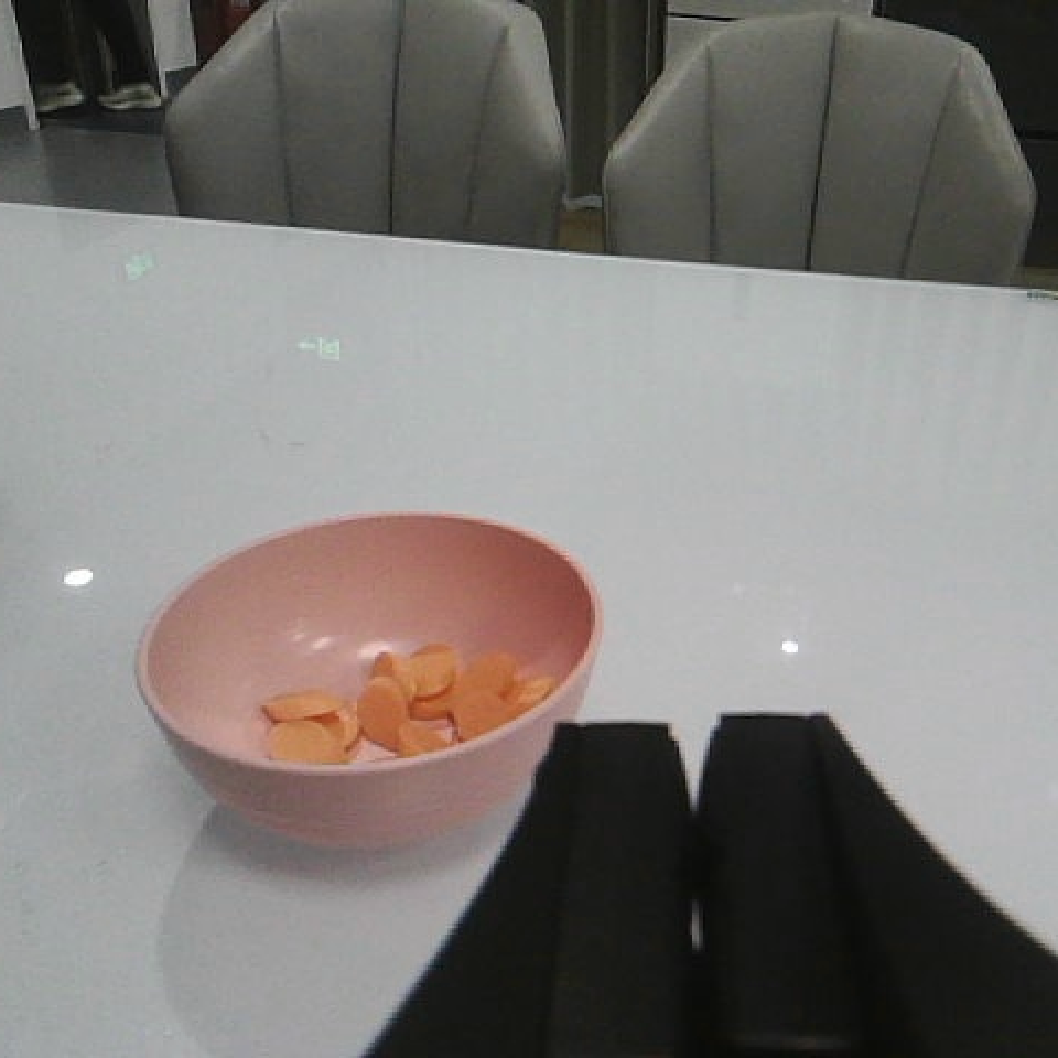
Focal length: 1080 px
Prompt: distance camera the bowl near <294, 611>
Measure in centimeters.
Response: 37.4

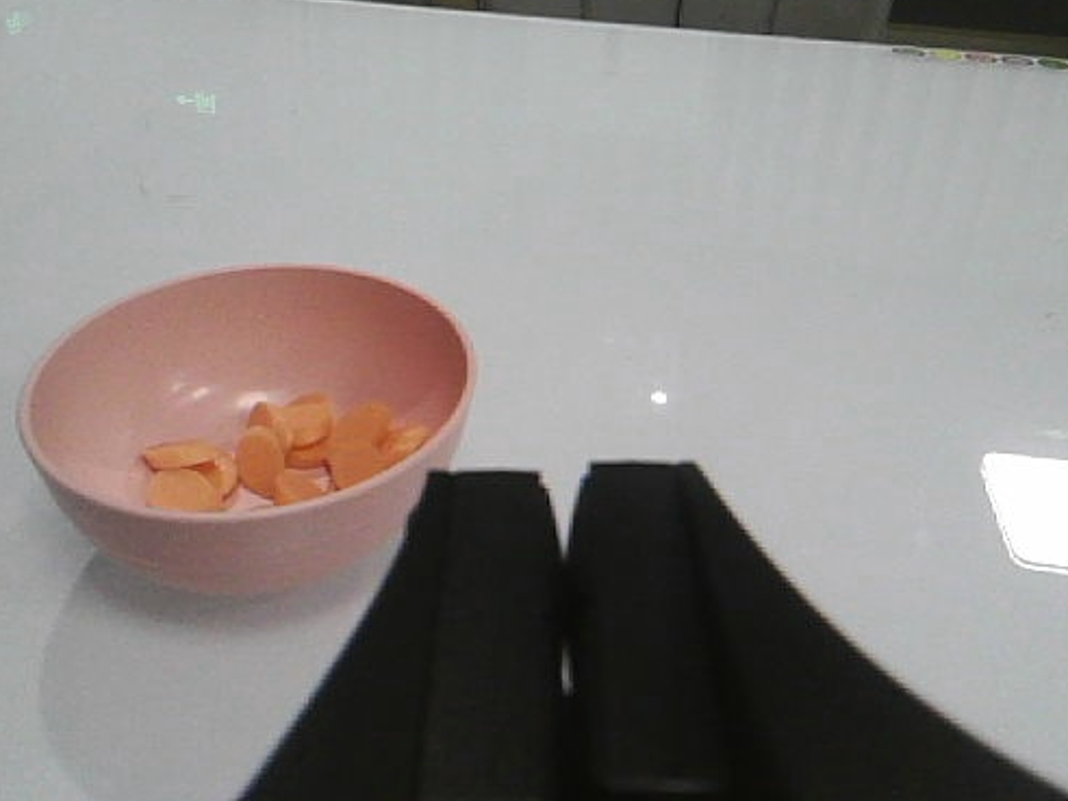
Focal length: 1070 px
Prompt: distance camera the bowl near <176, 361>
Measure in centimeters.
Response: 37.6

